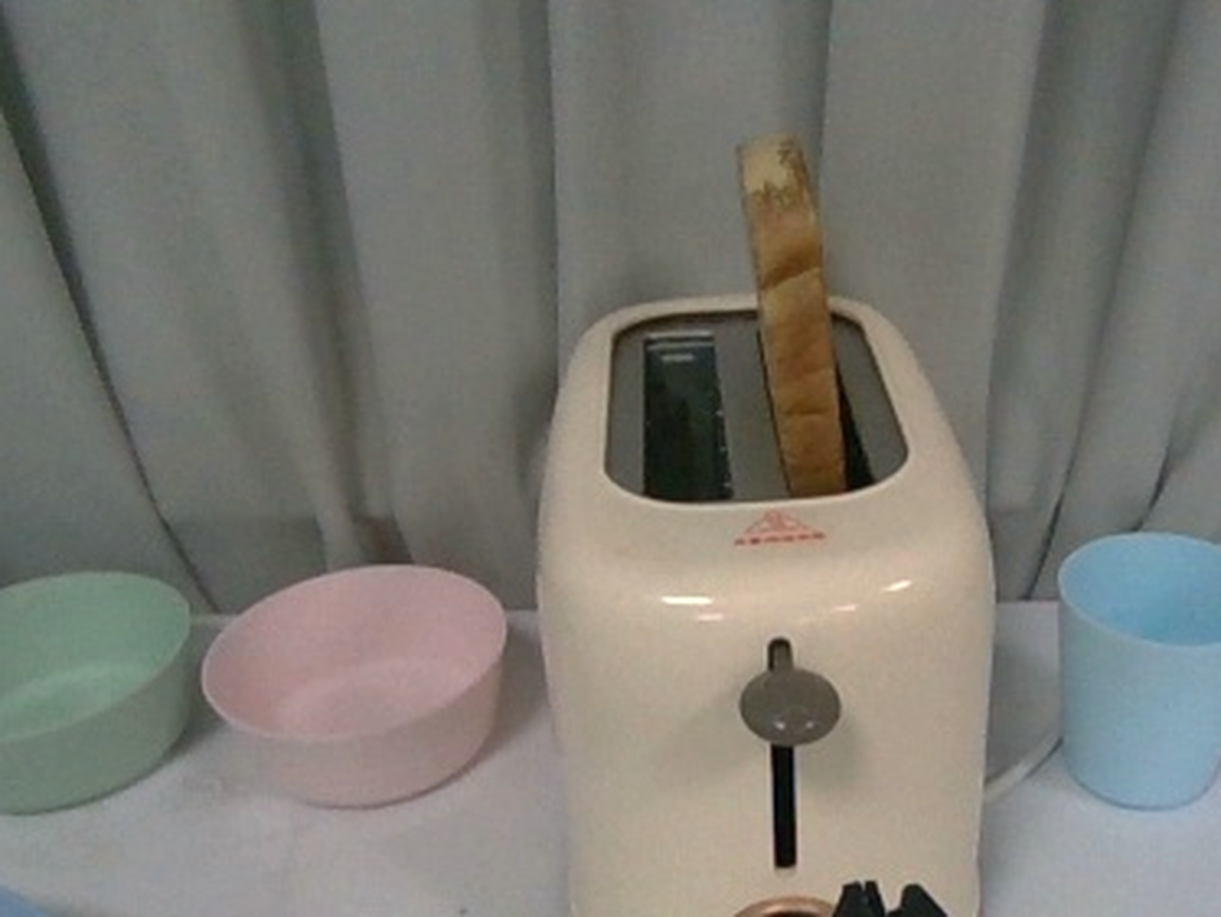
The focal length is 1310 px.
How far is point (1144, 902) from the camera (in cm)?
44.7
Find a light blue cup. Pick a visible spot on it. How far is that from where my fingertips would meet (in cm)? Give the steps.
Where the fingertips would meet: at (828, 911), depth ≈ 10.0 cm
Light blue cup: at (1163, 611), depth ≈ 49.1 cm
Forward = object depth − fingertip depth = 49.1 − 10.0 = 39.1 cm
Right of the fingertips ≈ 15.8 cm
Down from the fingertips ≈ -2.5 cm
Distance = √(forward² + right² + down²) = √(39.1² + 15.8² + (-2.5)²) = 42.2 cm
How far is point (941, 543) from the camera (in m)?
0.342
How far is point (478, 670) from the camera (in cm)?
49.2
